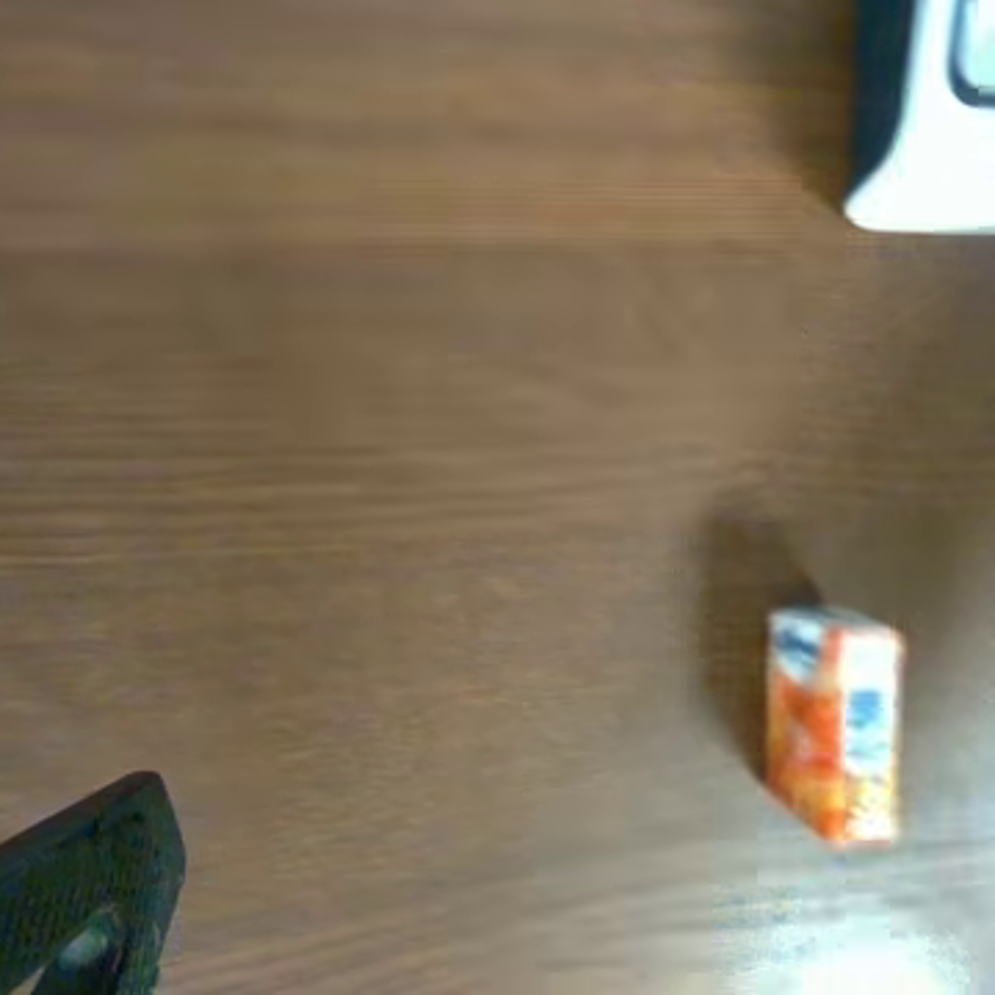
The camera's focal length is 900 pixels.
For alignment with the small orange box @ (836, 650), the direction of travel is right.
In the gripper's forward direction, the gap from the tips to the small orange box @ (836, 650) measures 18 centimeters.
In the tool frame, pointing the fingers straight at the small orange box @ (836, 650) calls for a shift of 7 centimeters right and 11 centimeters down.
